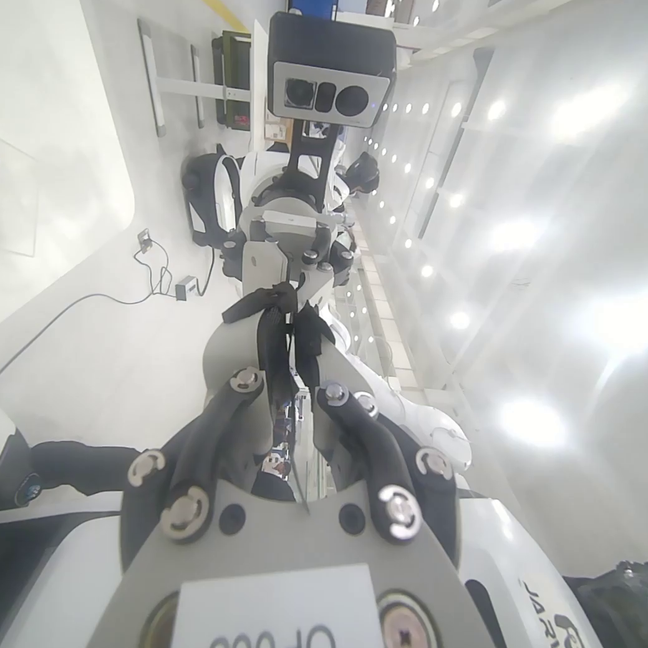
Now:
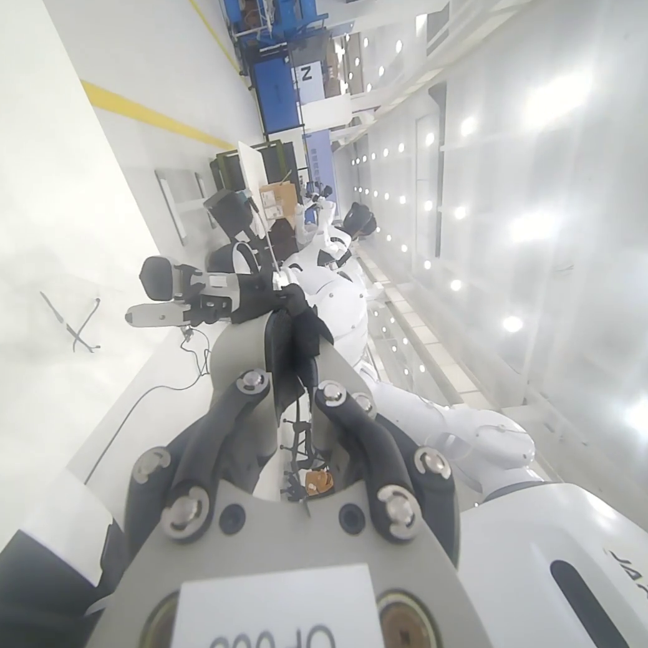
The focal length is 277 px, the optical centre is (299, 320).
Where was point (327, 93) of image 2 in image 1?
[369, 8]
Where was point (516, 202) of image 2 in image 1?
[509, 207]
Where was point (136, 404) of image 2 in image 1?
[67, 308]
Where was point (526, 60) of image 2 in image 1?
[579, 54]
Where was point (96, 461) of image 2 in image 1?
[8, 360]
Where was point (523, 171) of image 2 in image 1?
[527, 178]
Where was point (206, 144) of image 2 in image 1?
[213, 12]
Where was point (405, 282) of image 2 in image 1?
[382, 254]
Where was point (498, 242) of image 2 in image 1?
[477, 241]
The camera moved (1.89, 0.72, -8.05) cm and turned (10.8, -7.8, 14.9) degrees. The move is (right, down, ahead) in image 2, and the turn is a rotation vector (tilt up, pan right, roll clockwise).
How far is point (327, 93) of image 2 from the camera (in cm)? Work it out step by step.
Same point in image 1: (369, 8)
Lens distortion: small
Without the rotation = (369, 8) rotated by (-10.8, 7.8, -14.9) degrees = (329, 91)
Parallax in x = 329 - 327 = 2 px, too small to triangulate
Depth by eye ≈ 568.0 cm
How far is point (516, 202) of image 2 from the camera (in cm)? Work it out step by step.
Same point in image 1: (509, 207)
Lens distortion: small
Without the rotation = (509, 207) rotated by (-10.8, 7.8, -14.9) degrees = (522, 200)
Parallax in x = 522 - 516 = 6 px, too small to triangulate
Depth by eye ≈ 420.9 cm
